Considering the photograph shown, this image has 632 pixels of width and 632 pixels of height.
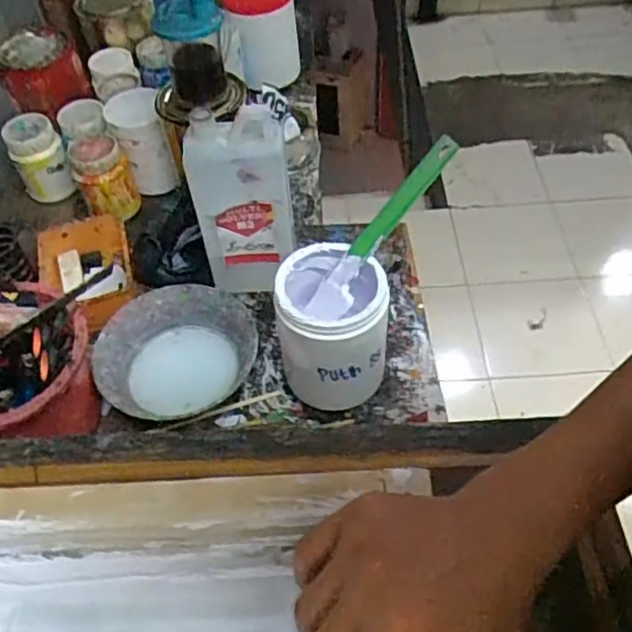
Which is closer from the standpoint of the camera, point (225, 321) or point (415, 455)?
point (415, 455)

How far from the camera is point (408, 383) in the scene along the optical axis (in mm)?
663

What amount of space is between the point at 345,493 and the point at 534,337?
4.410 feet

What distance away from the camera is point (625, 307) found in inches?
66.63

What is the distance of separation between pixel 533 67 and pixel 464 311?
102.0 cm

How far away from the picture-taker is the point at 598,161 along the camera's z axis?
1988 mm

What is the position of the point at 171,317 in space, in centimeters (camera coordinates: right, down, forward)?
(-15.3, 0.1, 68.9)

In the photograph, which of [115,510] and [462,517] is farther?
[115,510]

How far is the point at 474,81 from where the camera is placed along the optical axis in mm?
2294

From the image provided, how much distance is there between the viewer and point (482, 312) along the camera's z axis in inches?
67.00

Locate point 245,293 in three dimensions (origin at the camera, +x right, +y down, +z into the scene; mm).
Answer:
(-80, -25, 745)

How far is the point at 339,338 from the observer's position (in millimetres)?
552

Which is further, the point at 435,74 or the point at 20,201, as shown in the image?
the point at 435,74

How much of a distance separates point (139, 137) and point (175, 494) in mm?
524

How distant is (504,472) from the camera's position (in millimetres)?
331

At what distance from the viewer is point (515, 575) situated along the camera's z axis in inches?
11.27

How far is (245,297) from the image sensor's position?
74.5 centimetres

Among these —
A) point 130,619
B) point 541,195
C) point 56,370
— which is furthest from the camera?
point 541,195

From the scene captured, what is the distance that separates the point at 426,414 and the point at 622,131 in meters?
1.770

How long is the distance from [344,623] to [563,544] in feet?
0.357

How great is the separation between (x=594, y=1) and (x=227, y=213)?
2321 millimetres

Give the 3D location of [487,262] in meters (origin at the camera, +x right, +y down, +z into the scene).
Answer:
(0.478, -0.150, 1.811)

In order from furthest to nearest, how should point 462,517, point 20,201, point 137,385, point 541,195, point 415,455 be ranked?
1. point 541,195
2. point 20,201
3. point 137,385
4. point 415,455
5. point 462,517
